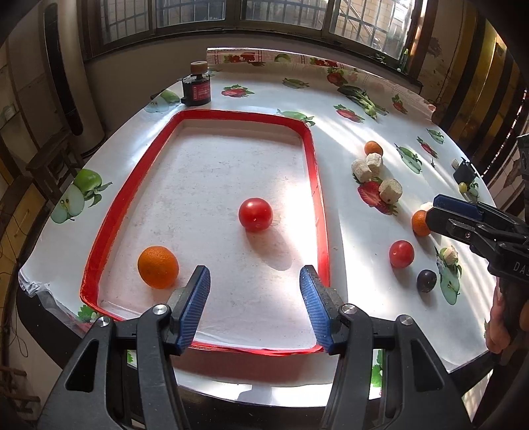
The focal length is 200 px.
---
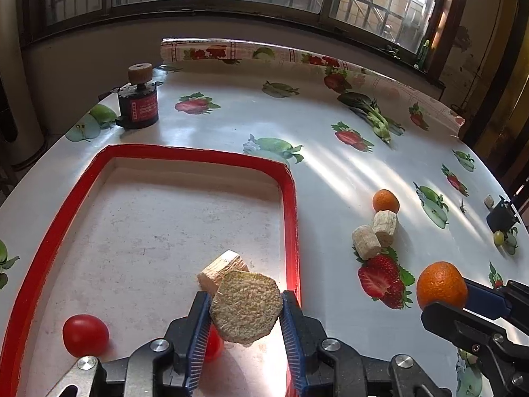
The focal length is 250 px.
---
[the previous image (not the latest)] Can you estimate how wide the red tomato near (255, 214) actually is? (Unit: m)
0.032 meters
